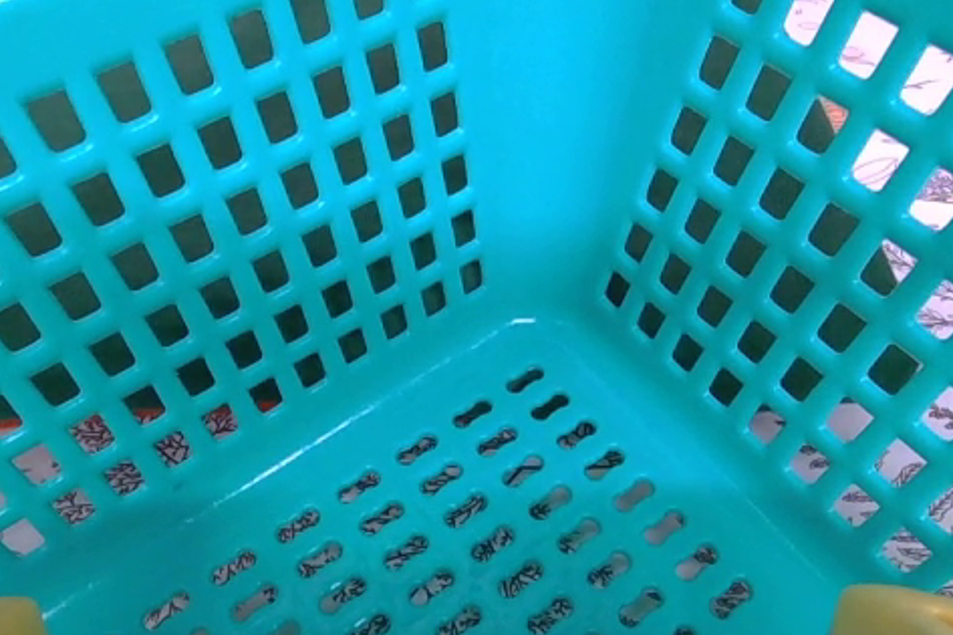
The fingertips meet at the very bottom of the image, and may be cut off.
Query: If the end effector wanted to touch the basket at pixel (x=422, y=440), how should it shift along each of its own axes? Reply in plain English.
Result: Move the gripper 2 millimetres left, 44 millimetres down and 107 millimetres forward.
